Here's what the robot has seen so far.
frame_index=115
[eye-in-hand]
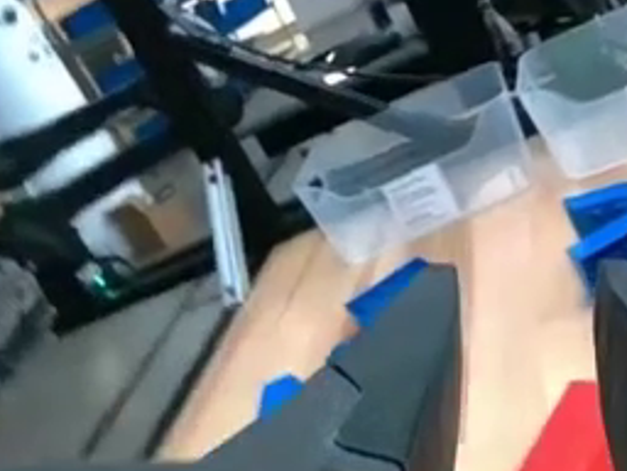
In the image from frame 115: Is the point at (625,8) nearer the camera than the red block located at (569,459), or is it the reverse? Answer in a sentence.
Comparing the point at (625,8) and the red block located at (569,459), the smaller distance from the camera belongs to the red block located at (569,459).
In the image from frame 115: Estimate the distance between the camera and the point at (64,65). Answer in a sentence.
In camera coordinates, the point at (64,65) has a depth of 404.8 cm.
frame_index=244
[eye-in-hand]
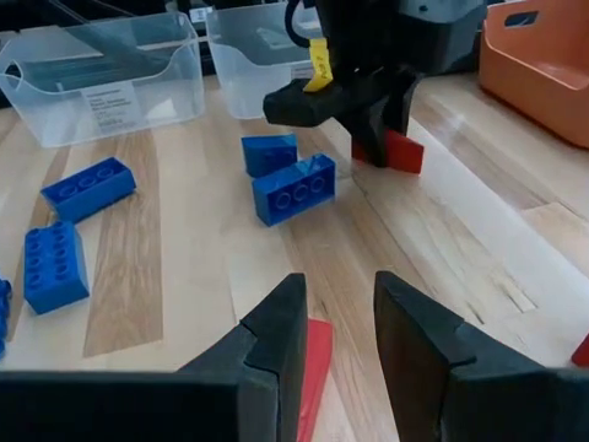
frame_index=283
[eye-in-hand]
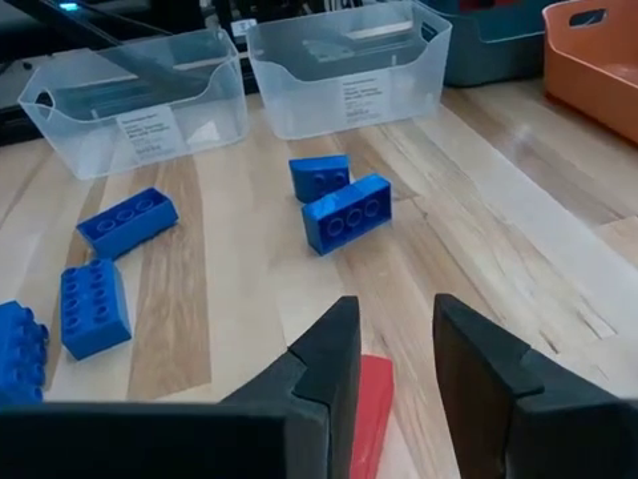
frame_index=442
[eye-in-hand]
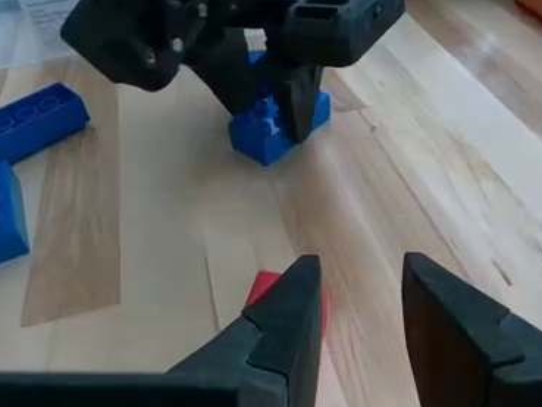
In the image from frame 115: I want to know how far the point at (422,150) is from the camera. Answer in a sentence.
By my estimate, the point at (422,150) is 75.9 cm from the camera.
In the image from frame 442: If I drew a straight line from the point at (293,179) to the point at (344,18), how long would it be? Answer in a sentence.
Going straight from the point at (293,179) to the point at (344,18) covers 11.2 cm.
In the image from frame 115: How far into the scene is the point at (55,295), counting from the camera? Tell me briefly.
The depth of the point at (55,295) is 93.0 cm.
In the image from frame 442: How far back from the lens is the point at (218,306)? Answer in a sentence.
The estimated depth of the point at (218,306) from the camera is 22.9 cm.
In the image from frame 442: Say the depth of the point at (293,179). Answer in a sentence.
From the lens, the point at (293,179) is about 28.6 cm away.
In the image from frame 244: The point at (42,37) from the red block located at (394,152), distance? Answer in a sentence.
The actual distance between the point at (42,37) and the red block located at (394,152) is close to 42.4 cm.
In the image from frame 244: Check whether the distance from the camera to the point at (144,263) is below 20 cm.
Nope
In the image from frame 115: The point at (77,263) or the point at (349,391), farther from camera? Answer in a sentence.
Seen from the camera, of the point at (77,263) and the point at (349,391) the further one is the point at (77,263).
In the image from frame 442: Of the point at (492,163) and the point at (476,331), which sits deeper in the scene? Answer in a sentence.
Measured from the camera, the farther of the point at (492,163) and the point at (476,331) is the point at (492,163).
